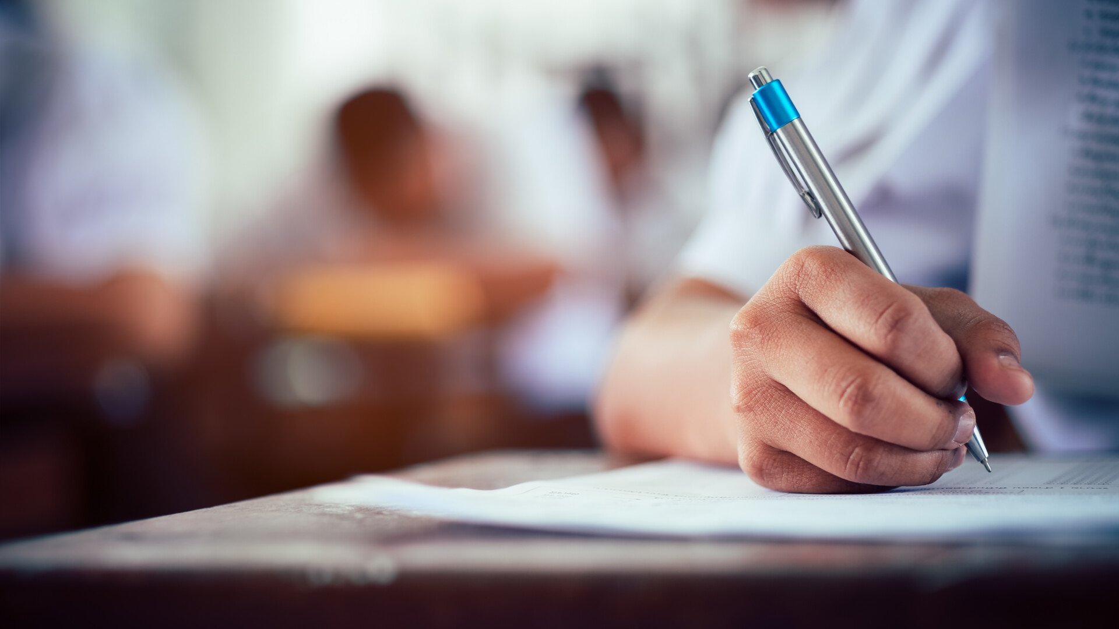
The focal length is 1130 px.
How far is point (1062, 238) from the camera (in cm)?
42.7
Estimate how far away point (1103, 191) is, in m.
0.42
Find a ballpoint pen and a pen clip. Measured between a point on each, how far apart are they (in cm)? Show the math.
Ballpoint pen: pixel (820, 188), depth ≈ 32.7 cm
Pen clip: pixel (785, 165), depth ≈ 33.8 cm
Gap in the image plane ≈ 1.1 cm
Depth gap = 33.8 - 32.7 = 1.1 cm
Straight-line distance = sqrt(gap in the image plane^2 + depth gap^2) = sqrt(1.1^2 + 1.1^2) = 1.6 cm
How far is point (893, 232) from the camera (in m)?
0.50
